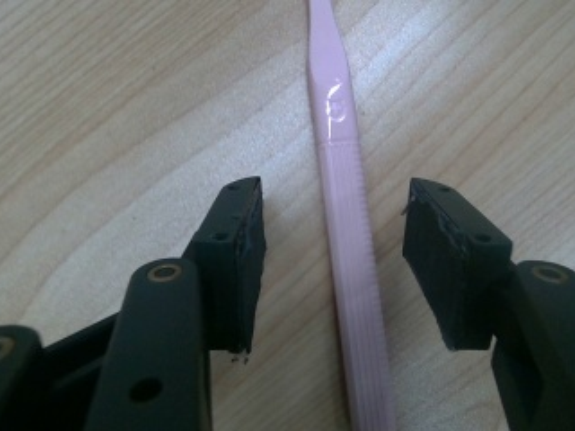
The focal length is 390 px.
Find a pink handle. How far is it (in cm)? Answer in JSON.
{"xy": [331, 115], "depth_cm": 11.8}
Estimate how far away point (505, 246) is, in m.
0.07
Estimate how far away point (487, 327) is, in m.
0.08
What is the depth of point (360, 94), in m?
0.12
